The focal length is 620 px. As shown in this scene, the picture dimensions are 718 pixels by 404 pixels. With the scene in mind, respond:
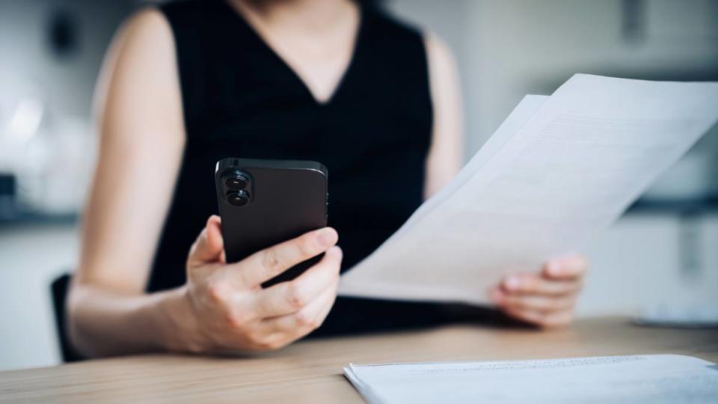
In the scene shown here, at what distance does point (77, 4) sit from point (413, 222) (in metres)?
2.56

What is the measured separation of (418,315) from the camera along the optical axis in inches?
34.0

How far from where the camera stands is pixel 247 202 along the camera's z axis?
459 millimetres

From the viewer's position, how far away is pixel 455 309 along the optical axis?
834mm

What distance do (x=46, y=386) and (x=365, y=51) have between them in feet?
2.13

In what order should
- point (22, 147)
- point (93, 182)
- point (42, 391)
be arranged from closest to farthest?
1. point (42, 391)
2. point (93, 182)
3. point (22, 147)

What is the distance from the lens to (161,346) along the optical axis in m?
0.58

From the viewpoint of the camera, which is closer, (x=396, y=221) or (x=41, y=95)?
(x=396, y=221)

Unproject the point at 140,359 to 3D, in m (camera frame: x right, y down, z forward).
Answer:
(-0.19, 0.14, 0.55)

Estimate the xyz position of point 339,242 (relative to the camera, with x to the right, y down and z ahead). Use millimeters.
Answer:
(-24, 52, 789)

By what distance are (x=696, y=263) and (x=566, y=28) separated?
3.48 feet

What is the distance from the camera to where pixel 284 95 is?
0.85m

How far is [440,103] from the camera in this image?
101 cm

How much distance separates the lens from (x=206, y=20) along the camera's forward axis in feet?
2.81

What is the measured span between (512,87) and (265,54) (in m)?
1.92

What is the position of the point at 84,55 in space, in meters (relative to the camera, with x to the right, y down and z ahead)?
(-1.16, -0.62, 2.62)

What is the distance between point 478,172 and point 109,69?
56 centimetres

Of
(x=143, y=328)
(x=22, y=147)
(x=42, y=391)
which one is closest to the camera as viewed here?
(x=42, y=391)

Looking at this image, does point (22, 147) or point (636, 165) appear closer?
point (636, 165)

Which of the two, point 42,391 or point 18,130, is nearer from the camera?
point 42,391

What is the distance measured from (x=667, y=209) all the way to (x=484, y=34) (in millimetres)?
977

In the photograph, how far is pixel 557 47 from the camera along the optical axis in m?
2.59

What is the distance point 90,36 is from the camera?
2.63 m
